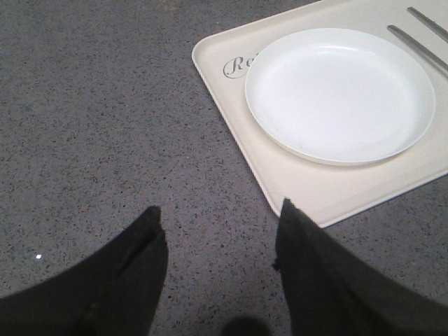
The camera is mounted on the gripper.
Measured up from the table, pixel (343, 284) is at 19.7 cm.
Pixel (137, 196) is 0.0 cm above the table.
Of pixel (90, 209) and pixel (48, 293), pixel (48, 293) is higher.
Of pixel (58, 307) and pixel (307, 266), pixel (307, 266) is lower.
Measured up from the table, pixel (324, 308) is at 18.6 cm.
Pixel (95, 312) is 20.6 cm above the table.
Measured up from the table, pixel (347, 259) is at 18.9 cm.
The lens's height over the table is 27.5 cm.
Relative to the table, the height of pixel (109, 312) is 19.9 cm.
